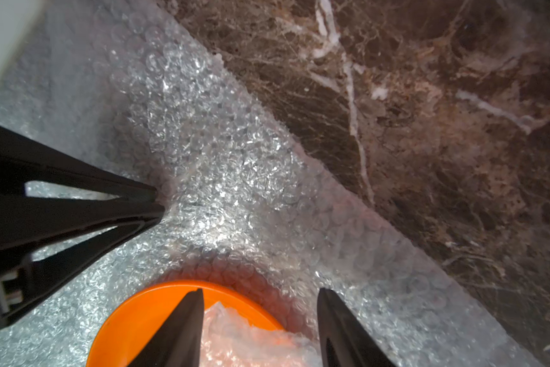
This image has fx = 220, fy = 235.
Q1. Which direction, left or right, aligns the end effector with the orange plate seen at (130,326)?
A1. Left

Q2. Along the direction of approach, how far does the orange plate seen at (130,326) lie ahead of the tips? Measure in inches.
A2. Approx. 1.0 in

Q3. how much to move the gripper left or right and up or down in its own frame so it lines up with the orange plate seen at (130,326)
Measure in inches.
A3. Left 3.4 in, down 2.4 in

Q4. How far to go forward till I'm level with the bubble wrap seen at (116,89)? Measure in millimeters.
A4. Approx. 95 mm

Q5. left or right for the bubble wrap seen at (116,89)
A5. Left

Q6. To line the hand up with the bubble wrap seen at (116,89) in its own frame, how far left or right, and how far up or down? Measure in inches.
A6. Left 3.9 in, up 2.9 in

